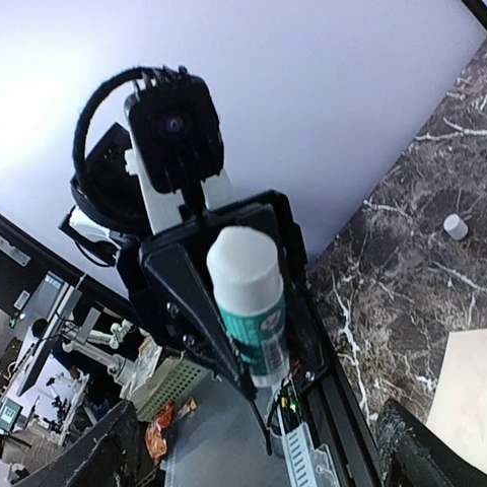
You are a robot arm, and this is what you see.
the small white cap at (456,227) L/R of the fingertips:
right
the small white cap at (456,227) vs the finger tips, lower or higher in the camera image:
higher
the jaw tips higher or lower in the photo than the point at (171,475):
higher
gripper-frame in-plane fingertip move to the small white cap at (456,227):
right 24 cm / down 5 cm
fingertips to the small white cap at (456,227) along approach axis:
28 cm
